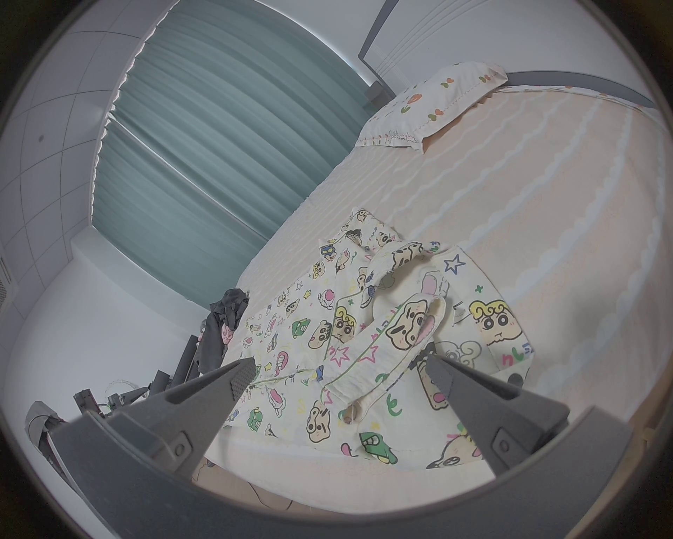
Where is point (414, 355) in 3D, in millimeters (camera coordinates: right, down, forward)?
(69, 75, 143)

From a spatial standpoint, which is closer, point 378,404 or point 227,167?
point 378,404

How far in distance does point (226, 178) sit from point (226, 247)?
0.747 meters

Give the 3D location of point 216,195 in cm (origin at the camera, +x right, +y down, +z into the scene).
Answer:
(-113.9, -70.7, 146.1)

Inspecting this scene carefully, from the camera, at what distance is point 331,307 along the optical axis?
0.979 ft

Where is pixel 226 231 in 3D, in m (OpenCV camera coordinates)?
(-1.138, -0.400, 1.691)

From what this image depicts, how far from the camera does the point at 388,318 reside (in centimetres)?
18.8

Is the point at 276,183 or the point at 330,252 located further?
the point at 276,183

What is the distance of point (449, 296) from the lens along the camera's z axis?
15.9cm

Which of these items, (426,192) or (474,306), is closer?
(474,306)

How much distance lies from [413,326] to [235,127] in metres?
1.813

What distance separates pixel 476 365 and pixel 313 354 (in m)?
0.215

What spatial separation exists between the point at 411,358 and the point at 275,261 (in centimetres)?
77.9

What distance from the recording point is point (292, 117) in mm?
1172

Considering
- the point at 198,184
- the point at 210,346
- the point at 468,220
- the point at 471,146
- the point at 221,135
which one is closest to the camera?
the point at 468,220

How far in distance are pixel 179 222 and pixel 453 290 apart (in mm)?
2325

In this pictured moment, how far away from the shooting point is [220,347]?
2.210 ft

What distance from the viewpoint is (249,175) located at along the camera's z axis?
1.409 meters

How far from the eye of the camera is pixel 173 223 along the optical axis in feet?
5.001

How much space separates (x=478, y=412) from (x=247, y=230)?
197.2 centimetres

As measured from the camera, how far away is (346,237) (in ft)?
1.114

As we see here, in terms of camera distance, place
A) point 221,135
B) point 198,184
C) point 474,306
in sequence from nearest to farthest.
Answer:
point 474,306 → point 221,135 → point 198,184

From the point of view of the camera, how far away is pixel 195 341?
1.987m
